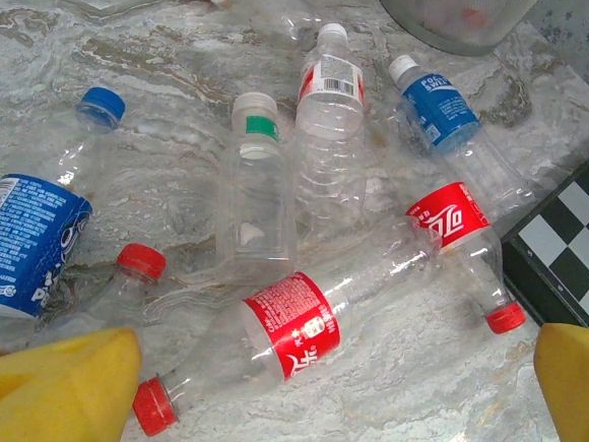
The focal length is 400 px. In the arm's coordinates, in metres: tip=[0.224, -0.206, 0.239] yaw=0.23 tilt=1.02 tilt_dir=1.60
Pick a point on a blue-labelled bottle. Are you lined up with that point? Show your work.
Blue-labelled bottle: at (452, 127)
Going straight down, the gripper lands at: (240, 406)
Offset right in the image ~ 0.171 m
Offset up in the image ~ 0.244 m
Image right, in the arm's axes = (cos(yaw), sin(yaw)) = (cos(0.23), sin(0.23)) = (0.974, 0.228)
Image up, in the arm's axes = (-sin(yaw), cos(yaw)) = (-0.228, 0.974)
Move = offset right * image right + offset up * image up = 0.171 * (0.974, 0.228) + 0.244 * (-0.228, 0.974) = (0.111, 0.277) m
Target = tip + move = (0.224, -0.206) + (0.111, 0.277) = (0.335, 0.071) m
Distance to move = sqrt(0.111**2 + 0.277**2) = 0.298 m
Lined up (within 0.02 m)? 0.298 >= 0.02, so no
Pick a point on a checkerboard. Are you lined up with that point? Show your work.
Checkerboard: at (576, 258)
Going straight down, the gripper lands at: (240, 406)
Offset right in the image ~ 0.299 m
Offset up in the image ~ 0.129 m
Image right, in the arm's axes = (cos(yaw), sin(yaw)) = (cos(0.23), sin(0.23)) = (0.974, 0.228)
Image up, in the arm's axes = (-sin(yaw), cos(yaw)) = (-0.228, 0.974)
Move = offset right * image right + offset up * image up = 0.299 * (0.974, 0.228) + 0.129 * (-0.228, 0.974) = (0.262, 0.194) m
Target = tip + move = (0.224, -0.206) + (0.262, 0.194) = (0.486, -0.012) m
Distance to move = sqrt(0.262**2 + 0.194**2) = 0.326 m
Lined up (within 0.02 m)? 0.326 >= 0.02, so no
